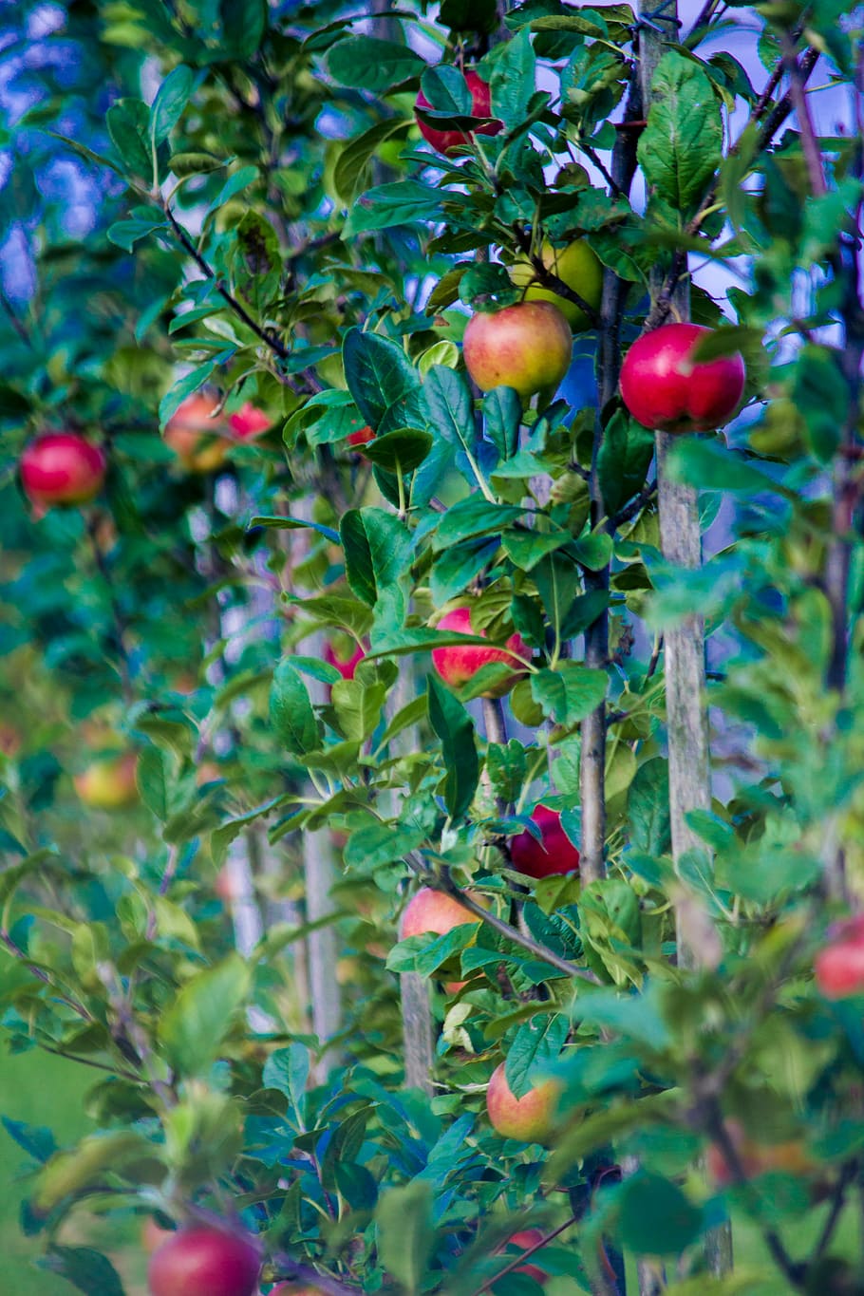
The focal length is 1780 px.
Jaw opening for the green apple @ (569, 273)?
6.0 centimeters

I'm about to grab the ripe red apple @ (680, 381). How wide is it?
7.0 centimeters

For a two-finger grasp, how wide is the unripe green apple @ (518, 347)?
6.8 centimeters

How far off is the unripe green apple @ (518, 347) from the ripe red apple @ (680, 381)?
14.4 centimeters

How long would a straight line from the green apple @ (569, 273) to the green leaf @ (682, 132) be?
15.9 centimeters

